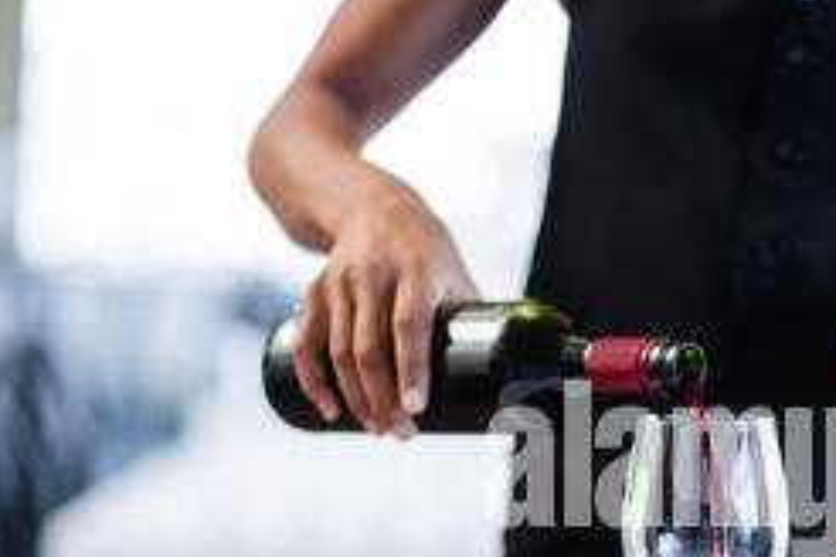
Give me the depth of the wine bottle at x=501, y=365.
[A] 2.9m [B] 0.8m [C] 5.4m [D] 1.5m
Answer:
[D]
